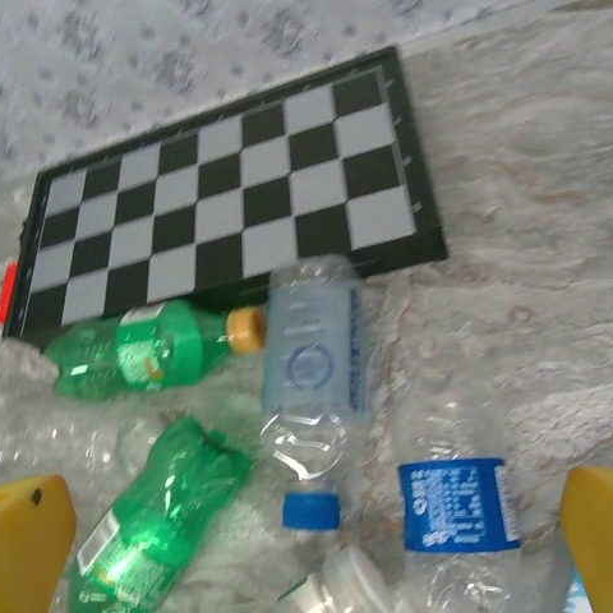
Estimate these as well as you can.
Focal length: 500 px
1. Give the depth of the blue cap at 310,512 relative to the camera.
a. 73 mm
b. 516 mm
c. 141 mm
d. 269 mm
d. 269 mm
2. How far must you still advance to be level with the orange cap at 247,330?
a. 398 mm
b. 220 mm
b. 220 mm
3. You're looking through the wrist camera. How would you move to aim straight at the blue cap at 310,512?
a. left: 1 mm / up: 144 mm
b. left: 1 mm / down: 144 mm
b. left: 1 mm / down: 144 mm
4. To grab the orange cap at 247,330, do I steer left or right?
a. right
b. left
b. left
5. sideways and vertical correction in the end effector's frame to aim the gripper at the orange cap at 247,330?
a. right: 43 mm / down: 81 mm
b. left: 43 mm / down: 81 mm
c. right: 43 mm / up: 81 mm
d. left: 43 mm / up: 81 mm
b. left: 43 mm / down: 81 mm
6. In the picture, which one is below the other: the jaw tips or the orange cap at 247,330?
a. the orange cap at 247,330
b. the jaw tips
b. the jaw tips
